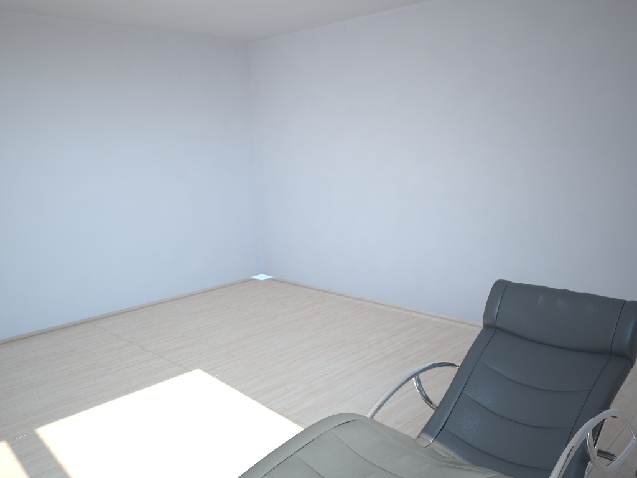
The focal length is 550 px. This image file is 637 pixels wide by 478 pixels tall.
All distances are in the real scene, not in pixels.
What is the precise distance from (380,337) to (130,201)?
2982 millimetres

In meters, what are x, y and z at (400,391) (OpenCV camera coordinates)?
(0.57, 1.06, 3.83)

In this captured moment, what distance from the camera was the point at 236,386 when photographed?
4001mm

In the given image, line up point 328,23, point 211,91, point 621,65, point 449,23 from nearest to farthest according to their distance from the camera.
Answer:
1. point 621,65
2. point 449,23
3. point 328,23
4. point 211,91

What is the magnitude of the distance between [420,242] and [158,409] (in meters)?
2.90

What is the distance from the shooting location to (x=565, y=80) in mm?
4247

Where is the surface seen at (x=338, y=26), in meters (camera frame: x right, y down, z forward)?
(0.20, -2.20, 5.72)

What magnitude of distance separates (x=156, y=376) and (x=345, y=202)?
2.76 meters

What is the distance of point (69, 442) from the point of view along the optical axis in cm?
332

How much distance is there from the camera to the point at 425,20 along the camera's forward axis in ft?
16.4

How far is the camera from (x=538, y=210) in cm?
454

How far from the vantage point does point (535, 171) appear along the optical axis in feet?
14.8

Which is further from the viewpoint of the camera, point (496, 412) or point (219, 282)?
point (219, 282)

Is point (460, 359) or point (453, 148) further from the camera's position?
point (453, 148)

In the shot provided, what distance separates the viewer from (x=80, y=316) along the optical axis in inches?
219

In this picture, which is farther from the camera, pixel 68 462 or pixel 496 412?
pixel 68 462

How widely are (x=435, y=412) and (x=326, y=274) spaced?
3809 millimetres

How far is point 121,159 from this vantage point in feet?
18.7

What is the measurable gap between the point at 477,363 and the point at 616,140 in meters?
2.34

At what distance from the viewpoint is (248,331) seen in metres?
5.17

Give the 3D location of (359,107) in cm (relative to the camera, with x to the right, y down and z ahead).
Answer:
(42, -136, 569)

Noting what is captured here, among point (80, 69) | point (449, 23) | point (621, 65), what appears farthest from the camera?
point (80, 69)

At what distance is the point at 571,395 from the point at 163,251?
4.73 m
